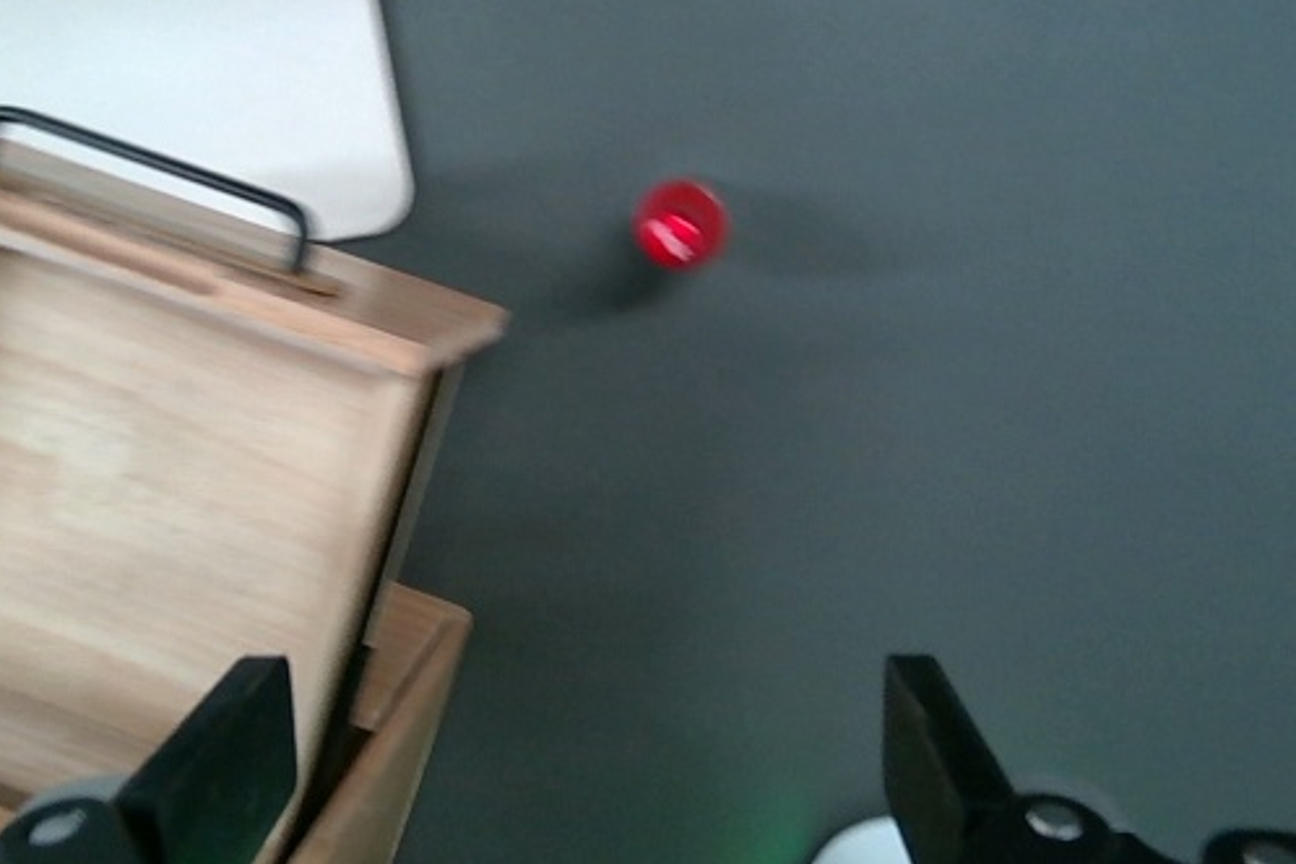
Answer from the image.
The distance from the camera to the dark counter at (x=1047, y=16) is 64.9 centimetres.
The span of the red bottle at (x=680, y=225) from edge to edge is 6.1 centimetres.
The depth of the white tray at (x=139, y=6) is 69.6 centimetres.
